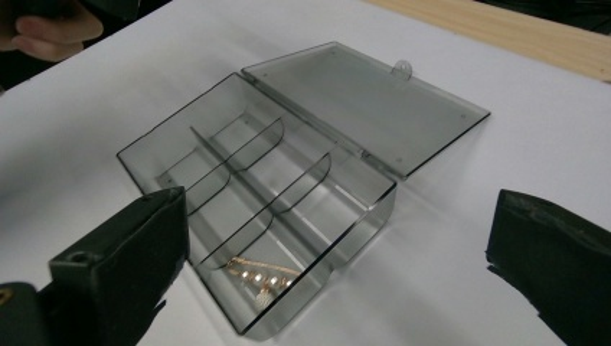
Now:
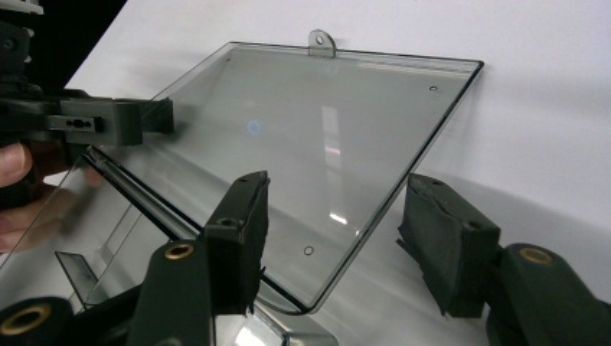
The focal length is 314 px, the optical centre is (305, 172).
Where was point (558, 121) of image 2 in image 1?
[515, 150]
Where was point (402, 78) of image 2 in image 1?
[447, 106]
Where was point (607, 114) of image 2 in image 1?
[535, 153]
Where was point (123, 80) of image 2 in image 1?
[227, 29]
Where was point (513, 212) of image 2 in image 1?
[485, 180]
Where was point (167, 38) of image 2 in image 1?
[274, 15]
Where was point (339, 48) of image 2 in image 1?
[413, 76]
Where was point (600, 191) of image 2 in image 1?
[522, 180]
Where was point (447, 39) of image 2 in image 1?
[475, 95]
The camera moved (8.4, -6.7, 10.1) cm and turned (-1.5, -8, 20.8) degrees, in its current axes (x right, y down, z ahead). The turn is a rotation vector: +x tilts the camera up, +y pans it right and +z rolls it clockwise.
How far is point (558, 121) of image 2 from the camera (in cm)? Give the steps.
Match in image 1: (515, 150)
Lens distortion: small
With the camera's turn undone = (515, 150) rotated by (1.5, 8, -20.8) degrees = (559, 49)
Disparity in y = 49 − 121 = -72 px
Pixels from centre = 49 − 172 = -123 px
Depth = (focal length × move down − pixels from centre × move ahead) ÷ disparity = (314 × (-6.7) − (-123) × 10.1) ÷ (-72) = (-2103.8 − (-1242.3)) ÷ (-72) = -861.5 ÷ (-72) = 12.0 cm
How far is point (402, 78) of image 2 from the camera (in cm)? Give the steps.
Match in image 1: (447, 106)
Lens distortion: small
With the camera's turn undone = (447, 106) rotated by (1.5, 8, -20.8) degrees = (466, 34)
Disparity in x = 466 − 402 = 64 px
Pixels from centre = 466 − 305 = 161 px
Depth = (focal length × move right − pixels from centre × move ahead) ÷ disparity = (314 × 8.4 − 161 × 10.1) ÷ 64 = (2637.6 − 1626.1) ÷ 64 = 1011.5 ÷ 64 = 15.8 cm
